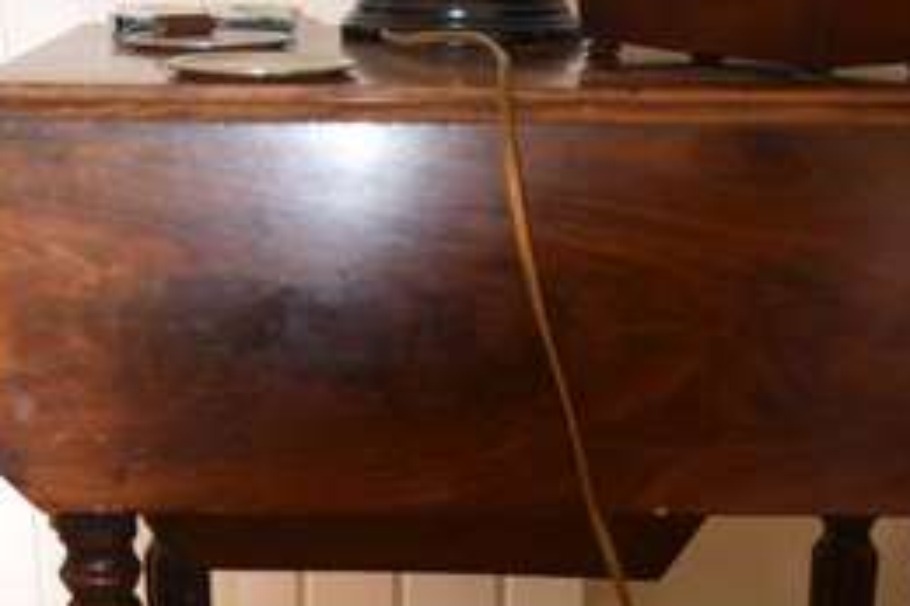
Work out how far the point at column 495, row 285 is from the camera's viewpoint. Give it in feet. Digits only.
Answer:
6
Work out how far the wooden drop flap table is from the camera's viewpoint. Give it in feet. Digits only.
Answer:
6
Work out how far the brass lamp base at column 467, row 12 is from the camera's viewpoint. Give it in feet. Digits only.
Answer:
6
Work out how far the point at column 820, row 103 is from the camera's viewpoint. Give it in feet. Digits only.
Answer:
5
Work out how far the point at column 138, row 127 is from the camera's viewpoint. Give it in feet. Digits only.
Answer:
5
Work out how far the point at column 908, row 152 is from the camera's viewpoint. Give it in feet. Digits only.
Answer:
5
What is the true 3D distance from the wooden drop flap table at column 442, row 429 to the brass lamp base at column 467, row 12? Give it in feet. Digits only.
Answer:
1
